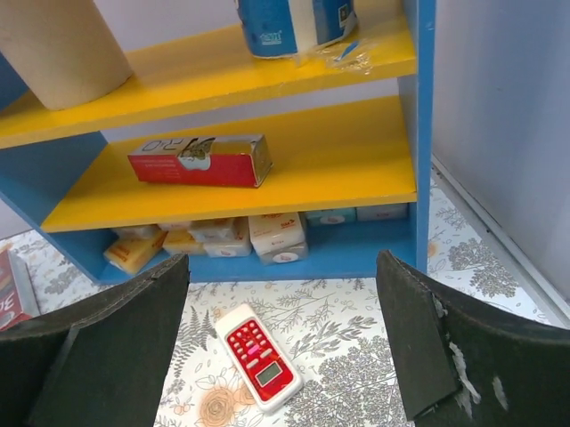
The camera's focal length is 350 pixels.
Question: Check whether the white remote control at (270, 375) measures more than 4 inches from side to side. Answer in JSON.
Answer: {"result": false}

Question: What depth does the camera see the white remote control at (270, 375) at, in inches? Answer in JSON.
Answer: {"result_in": 15.0}

